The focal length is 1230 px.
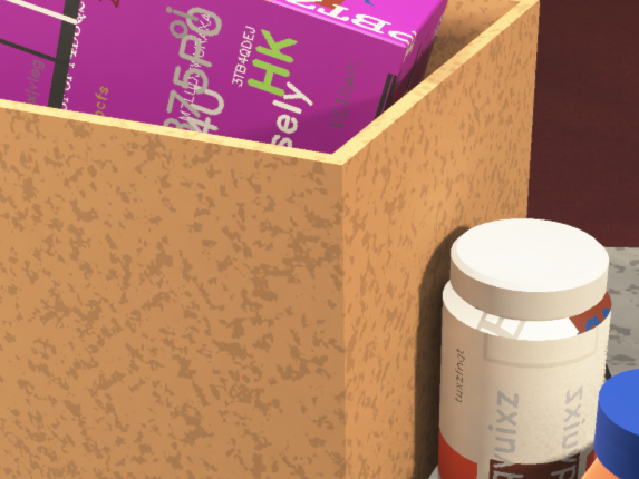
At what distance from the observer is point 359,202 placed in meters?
0.39

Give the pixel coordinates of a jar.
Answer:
(521,367)

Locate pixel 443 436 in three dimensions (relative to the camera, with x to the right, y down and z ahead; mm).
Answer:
(48, 77, 479)

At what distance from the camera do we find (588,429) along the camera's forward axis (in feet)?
1.51

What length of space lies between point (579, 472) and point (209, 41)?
21.2cm

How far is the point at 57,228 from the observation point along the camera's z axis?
0.43 m

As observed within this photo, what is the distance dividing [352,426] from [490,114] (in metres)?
0.15

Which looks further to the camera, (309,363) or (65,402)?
(65,402)

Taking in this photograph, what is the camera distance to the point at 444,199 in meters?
0.46

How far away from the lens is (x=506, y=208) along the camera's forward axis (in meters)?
0.54

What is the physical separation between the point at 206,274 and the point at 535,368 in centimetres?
12.3

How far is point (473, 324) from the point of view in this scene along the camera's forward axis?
44.1 centimetres

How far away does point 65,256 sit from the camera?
0.43 meters

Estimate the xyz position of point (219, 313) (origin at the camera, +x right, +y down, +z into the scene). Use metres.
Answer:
(-0.034, 0.025, 0.413)

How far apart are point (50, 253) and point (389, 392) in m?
0.13

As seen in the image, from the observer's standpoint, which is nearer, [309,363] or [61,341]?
[309,363]

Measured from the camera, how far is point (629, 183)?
2.27 metres
